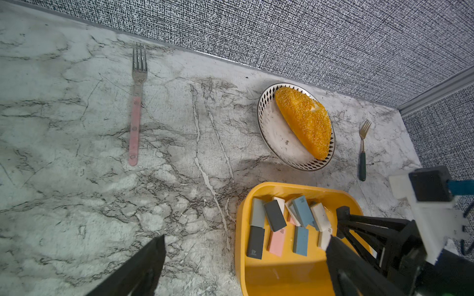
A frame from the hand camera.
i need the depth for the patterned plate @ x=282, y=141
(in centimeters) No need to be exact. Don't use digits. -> thirty-six centimetres
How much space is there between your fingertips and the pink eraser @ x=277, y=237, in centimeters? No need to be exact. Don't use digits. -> twenty-two centimetres
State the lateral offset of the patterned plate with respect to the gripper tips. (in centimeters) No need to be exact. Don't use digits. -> nine centimetres to the right
